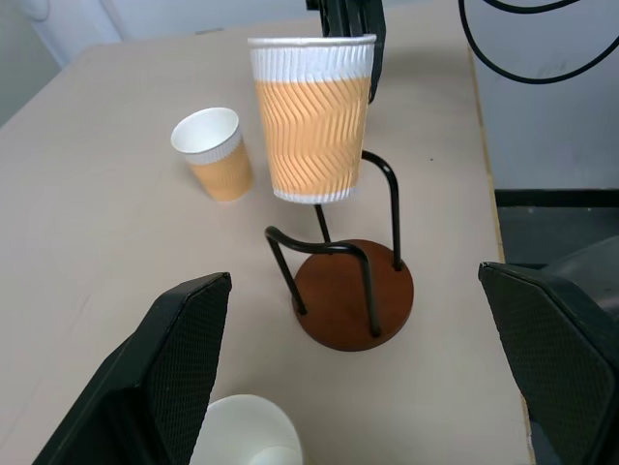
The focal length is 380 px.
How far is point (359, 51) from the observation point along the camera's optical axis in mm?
196

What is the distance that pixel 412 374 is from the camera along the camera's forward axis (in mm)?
278

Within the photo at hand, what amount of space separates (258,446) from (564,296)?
232 mm

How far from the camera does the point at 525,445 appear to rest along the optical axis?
0.242m

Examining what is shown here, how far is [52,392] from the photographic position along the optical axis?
31.9 cm

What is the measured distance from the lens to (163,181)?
45.4cm

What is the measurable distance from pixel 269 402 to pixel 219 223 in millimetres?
229

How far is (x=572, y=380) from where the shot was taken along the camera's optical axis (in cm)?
6.8

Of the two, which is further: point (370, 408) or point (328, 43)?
point (370, 408)

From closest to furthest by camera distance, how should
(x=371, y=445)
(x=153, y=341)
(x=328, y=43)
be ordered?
(x=153, y=341)
(x=328, y=43)
(x=371, y=445)

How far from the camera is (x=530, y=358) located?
8.1 cm

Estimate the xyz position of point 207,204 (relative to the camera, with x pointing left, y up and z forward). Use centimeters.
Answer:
(11.2, 3.2, 41.8)

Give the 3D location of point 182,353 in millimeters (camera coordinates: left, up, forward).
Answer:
(24, -23, 72)

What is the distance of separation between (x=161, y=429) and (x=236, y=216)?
34.4 cm

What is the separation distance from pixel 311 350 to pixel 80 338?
0.707 ft

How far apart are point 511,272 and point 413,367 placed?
8.43 inches

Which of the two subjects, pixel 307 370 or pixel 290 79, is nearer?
pixel 290 79

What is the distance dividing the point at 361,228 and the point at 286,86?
0.182m

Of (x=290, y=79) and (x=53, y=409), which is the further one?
(x=53, y=409)

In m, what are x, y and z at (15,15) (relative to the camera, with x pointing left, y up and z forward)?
(0.638, 0.475, 0.820)

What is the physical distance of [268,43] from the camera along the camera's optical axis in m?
0.194

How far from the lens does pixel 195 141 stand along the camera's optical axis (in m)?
0.399

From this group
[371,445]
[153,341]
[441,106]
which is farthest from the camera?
[441,106]
